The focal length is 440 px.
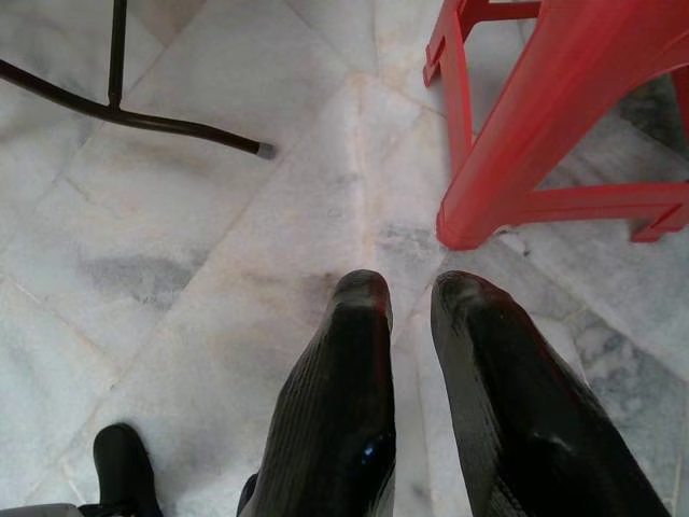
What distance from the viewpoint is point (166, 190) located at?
74.4 cm

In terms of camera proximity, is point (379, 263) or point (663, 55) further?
point (379, 263)

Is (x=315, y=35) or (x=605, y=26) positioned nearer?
(x=605, y=26)

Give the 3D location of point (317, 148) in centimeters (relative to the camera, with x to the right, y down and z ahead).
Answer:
(-5.0, -18.0, 74.4)

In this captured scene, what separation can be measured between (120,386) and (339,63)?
652 mm

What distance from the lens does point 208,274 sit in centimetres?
70.4

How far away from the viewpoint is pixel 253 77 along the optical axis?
78.9 cm

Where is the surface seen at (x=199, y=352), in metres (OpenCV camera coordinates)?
(-0.227, 0.153, 0.674)

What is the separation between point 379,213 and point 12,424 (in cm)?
66.0

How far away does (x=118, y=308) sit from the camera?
70.1 centimetres

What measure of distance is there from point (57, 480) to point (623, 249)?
3.054ft

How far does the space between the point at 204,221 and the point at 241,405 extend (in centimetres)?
30.2

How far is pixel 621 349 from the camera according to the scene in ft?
2.134

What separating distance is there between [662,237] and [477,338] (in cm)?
77.6

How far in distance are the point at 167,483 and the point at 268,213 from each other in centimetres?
43.1

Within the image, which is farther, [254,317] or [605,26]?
[254,317]

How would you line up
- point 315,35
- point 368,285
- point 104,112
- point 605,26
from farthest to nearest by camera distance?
point 315,35, point 104,112, point 605,26, point 368,285

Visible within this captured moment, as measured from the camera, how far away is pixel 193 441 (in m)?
0.643

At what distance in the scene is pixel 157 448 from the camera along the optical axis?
0.645 metres

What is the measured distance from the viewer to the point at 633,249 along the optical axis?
2.231 feet

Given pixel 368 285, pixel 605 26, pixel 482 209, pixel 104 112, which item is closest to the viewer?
pixel 368 285

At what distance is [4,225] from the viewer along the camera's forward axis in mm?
756

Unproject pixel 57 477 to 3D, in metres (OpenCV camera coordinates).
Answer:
(-0.431, 0.334, 0.648)
